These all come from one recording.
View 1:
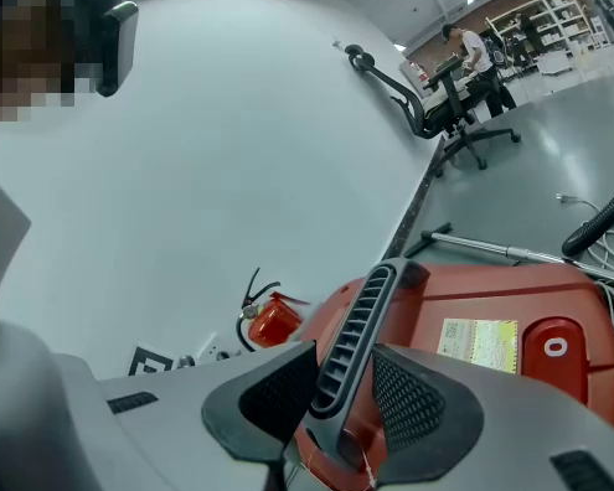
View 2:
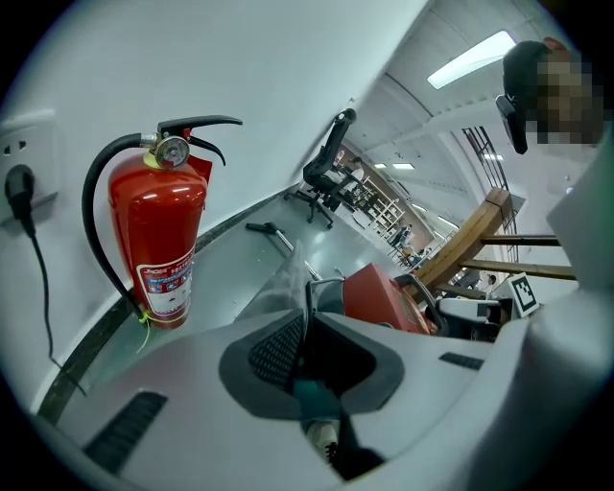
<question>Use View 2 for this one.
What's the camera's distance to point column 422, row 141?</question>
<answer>237.6 centimeters</answer>
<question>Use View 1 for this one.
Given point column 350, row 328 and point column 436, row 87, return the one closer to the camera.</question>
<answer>point column 350, row 328</answer>
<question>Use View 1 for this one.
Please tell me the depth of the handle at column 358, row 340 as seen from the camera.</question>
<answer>9.9 centimeters</answer>
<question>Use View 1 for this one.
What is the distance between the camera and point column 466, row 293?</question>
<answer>9.7 centimeters</answer>
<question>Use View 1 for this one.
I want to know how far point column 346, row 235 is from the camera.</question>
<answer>74.9 centimeters</answer>
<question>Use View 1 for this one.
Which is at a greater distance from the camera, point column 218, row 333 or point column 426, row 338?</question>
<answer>point column 218, row 333</answer>
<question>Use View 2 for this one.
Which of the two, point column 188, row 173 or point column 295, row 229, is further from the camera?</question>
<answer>point column 295, row 229</answer>
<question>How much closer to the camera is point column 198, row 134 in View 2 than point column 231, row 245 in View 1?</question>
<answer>35.5 centimeters</answer>
